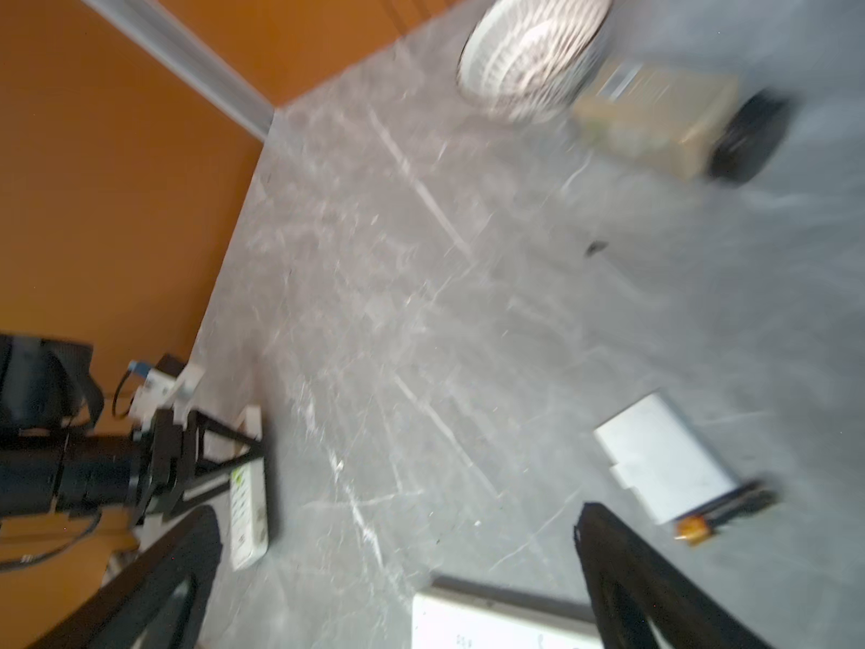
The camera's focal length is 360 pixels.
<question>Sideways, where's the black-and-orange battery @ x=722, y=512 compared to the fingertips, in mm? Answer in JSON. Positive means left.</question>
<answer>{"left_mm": -152}</answer>
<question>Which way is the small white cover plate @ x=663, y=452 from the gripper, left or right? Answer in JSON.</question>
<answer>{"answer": "right"}</answer>
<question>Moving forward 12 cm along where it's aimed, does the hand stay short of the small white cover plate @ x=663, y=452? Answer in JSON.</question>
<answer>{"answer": false}</answer>
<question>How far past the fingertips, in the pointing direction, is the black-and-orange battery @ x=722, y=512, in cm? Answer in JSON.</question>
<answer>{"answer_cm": 4.8}</answer>
